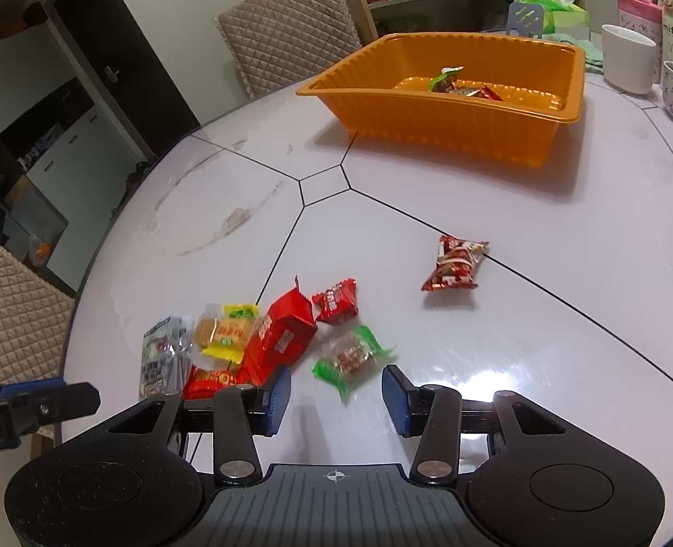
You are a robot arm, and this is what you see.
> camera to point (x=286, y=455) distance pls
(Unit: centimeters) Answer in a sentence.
The z-distance from the camera to point (x=286, y=455) is 17.5 centimetres.
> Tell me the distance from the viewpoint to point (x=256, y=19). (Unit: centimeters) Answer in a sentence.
Point (x=256, y=19) lies at roughly 87.5 centimetres from the camera.
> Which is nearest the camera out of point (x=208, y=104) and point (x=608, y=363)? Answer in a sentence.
Between point (x=608, y=363) and point (x=208, y=104), the nearer to the camera turns out to be point (x=608, y=363).
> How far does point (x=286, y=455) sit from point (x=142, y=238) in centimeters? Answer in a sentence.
The distance from point (x=142, y=238) to point (x=286, y=455) is 35.1 centimetres.
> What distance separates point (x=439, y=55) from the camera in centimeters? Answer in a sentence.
From where the picture was taken, point (x=439, y=55) is about 36.9 centimetres away.
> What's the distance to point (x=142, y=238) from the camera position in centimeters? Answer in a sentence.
The camera sees point (x=142, y=238) at a depth of 39.3 centimetres.
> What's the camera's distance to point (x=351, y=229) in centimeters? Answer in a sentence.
From where the picture was taken, point (x=351, y=229) is about 26.8 centimetres away.
